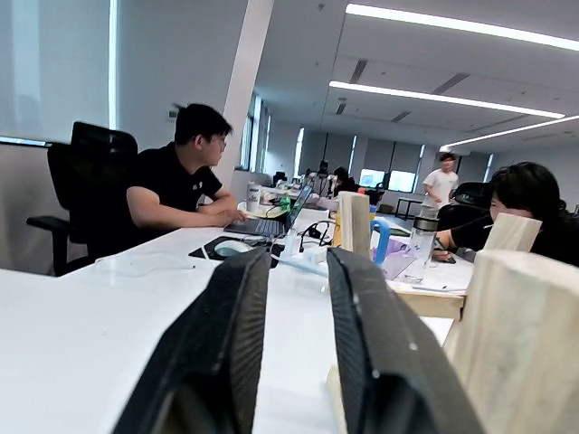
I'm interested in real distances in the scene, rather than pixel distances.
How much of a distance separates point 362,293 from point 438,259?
1.157m

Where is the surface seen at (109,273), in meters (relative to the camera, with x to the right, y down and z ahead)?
(-0.378, 0.079, 0.560)

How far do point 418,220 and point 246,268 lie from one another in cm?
77.7

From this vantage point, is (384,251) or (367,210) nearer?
(367,210)

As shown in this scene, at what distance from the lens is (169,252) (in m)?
0.740

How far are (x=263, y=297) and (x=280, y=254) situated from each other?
0.757 m

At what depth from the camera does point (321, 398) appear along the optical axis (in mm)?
319

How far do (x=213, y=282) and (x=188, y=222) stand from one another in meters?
1.016

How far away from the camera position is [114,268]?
589 millimetres

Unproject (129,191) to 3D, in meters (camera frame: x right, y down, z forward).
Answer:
(-0.638, -0.169, 1.059)

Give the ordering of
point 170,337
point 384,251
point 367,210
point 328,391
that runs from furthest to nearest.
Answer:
point 384,251
point 328,391
point 367,210
point 170,337

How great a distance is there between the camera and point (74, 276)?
52.5 cm

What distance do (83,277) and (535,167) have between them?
1358 millimetres

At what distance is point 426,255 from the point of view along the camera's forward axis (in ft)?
2.520

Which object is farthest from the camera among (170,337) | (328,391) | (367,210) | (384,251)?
(384,251)

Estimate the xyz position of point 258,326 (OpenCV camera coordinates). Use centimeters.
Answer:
(-1.0, 2.5, 7.5)

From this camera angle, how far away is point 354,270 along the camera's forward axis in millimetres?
72

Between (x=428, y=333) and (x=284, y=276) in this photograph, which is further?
(x=284, y=276)

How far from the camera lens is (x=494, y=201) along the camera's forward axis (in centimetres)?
104.0

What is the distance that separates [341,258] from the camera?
3.15 inches

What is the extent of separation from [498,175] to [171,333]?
1275 millimetres

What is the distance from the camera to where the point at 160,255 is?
2.317 feet
